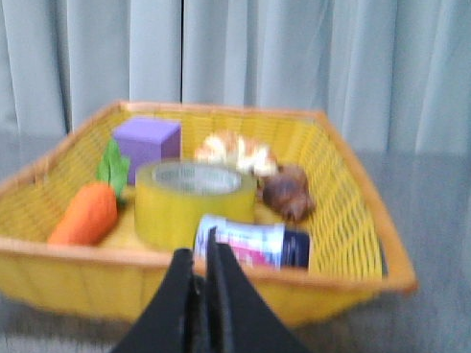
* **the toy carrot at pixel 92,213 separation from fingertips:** 11.9 in.
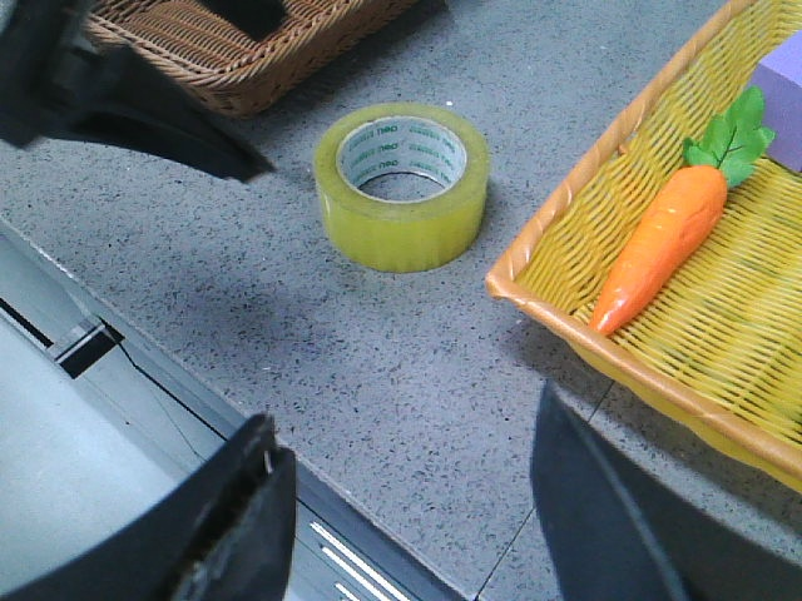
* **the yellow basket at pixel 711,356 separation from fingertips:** 11.2 in.
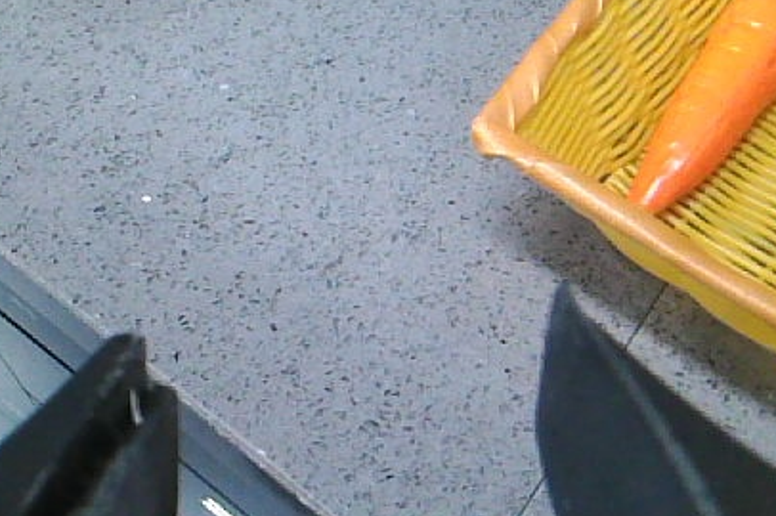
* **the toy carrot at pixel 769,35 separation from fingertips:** 11.9 in.
